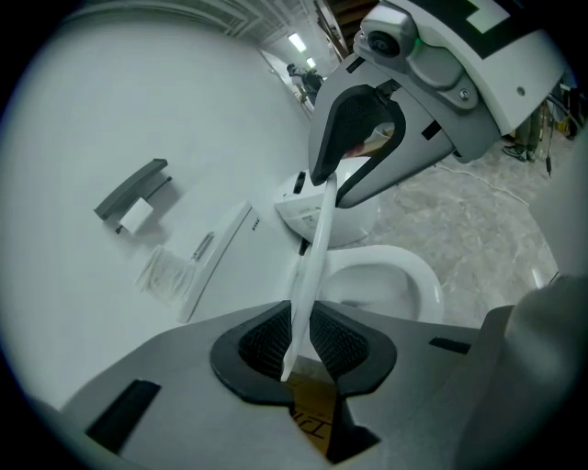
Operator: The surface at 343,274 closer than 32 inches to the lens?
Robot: yes
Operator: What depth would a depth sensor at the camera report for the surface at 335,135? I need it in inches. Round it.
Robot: 4 inches
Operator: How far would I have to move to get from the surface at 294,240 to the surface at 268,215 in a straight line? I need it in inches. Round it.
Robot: 11 inches
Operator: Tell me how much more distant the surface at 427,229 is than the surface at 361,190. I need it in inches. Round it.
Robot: 23 inches
